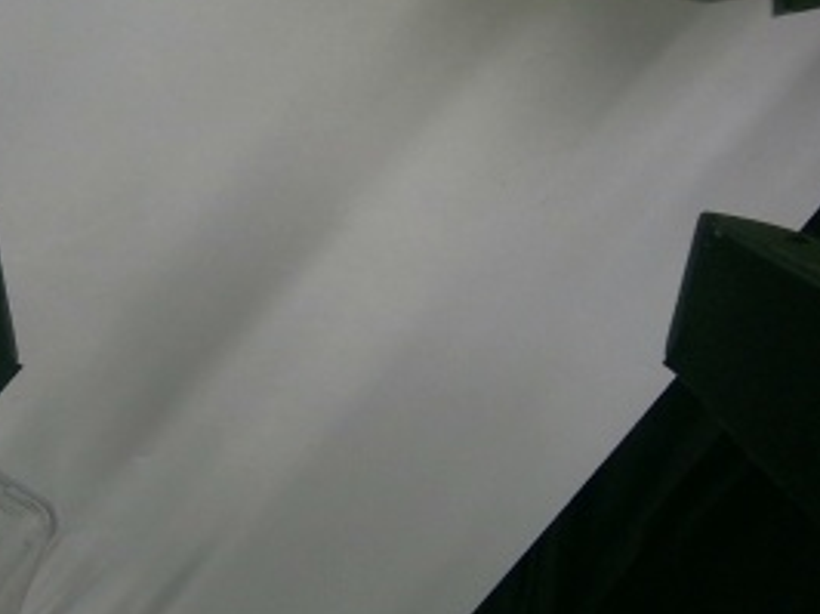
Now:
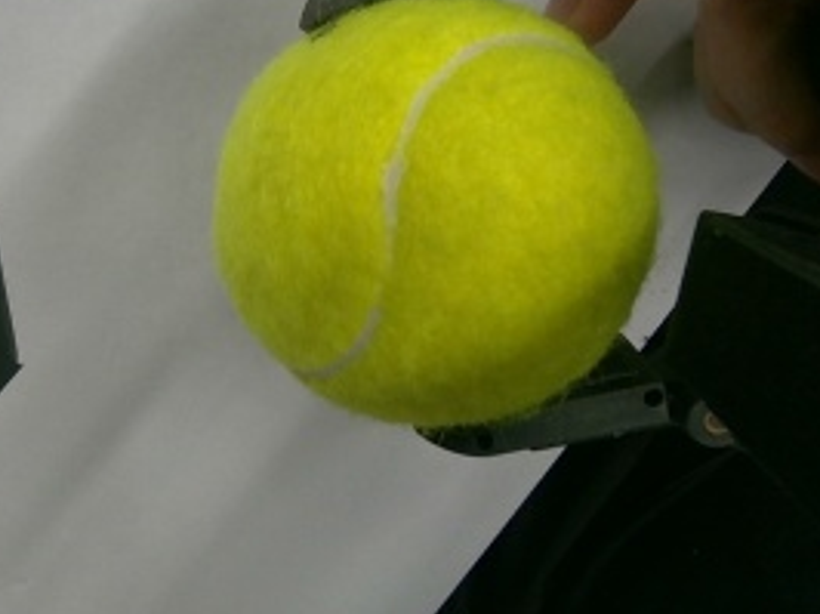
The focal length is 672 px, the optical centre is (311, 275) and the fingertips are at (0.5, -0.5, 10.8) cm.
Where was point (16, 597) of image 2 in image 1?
[140, 472]
